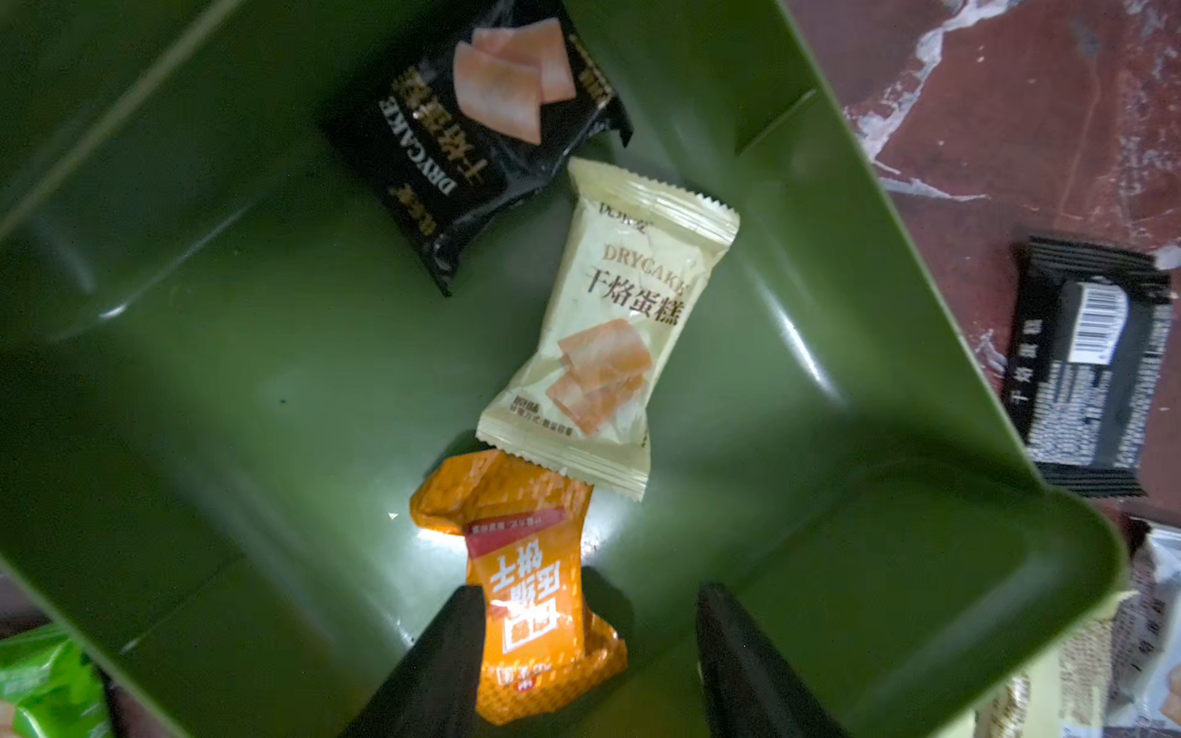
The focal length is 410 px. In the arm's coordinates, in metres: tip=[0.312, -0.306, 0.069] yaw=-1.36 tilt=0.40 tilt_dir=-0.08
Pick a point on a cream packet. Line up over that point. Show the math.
Cream packet: pixel (649, 239)
Where the gripper would land: (579, 542)
Error right in the picture ≈ 0.021 m
Error up in the picture ≈ 0.082 m
Picture right, in the arm's axes = (cos(yaw), sin(yaw)) = (cos(-1.36), sin(-1.36)) = (0.209, -0.978)
Picture up, in the arm's axes = (-sin(yaw), cos(yaw)) = (0.978, 0.209)
Move = error right × picture right + error up × picture up = 0.021 × (0.209, -0.978) + 0.082 × (0.978, 0.209) = (0.085, -0.003) m
Target = tip + move = (0.312, -0.306) + (0.085, -0.003) = (0.397, -0.309) m
Length of the move = √(0.085² + (-0.003)²) = 0.085 m
Lined up already (within 0.02 m)? 0.085 ≥ 0.02, so no
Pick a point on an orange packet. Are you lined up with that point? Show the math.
Orange packet: pixel (489, 498)
Where the gripper would land: (579, 542)
Error right in the picture ≈ -0.026 m
Error up in the picture ≈ 0.012 m
Picture right, in the arm's axes = (cos(yaw), sin(yaw)) = (cos(-1.36), sin(-1.36)) = (0.209, -0.978)
Picture up, in the arm's axes = (-sin(yaw), cos(yaw)) = (0.978, 0.209)
Move = error right × picture right + error up × picture up = -0.026 × (0.209, -0.978) + 0.012 × (0.978, 0.209) = (0.006, 0.028) m
Target = tip + move = (0.312, -0.306) + (0.006, 0.028) = (0.318, -0.278) m
Length of the move = √(0.006² + 0.028²) = 0.029 m
Lined up (within 0.02 m)? 0.029 ≥ 0.02, so no
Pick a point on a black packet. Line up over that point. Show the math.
Black packet: pixel (449, 173)
Where the gripper would land: (579, 542)
Error right in the picture ≈ -0.034 m
Error up in the picture ≈ 0.097 m
Picture right, in the arm's axes = (cos(yaw), sin(yaw)) = (cos(-1.36), sin(-1.36)) = (0.209, -0.978)
Picture up, in the arm's axes = (-sin(yaw), cos(yaw)) = (0.978, 0.209)
Move = error right × picture right + error up × picture up = -0.034 × (0.209, -0.978) + 0.097 × (0.978, 0.209) = (0.088, 0.054) m
Target = tip + move = (0.312, -0.306) + (0.088, 0.054) = (0.400, -0.252) m
Length of the move = √(0.088² + 0.054²) = 0.103 m
Lined up already (within 0.02 m)? 0.103 ≥ 0.02, so no
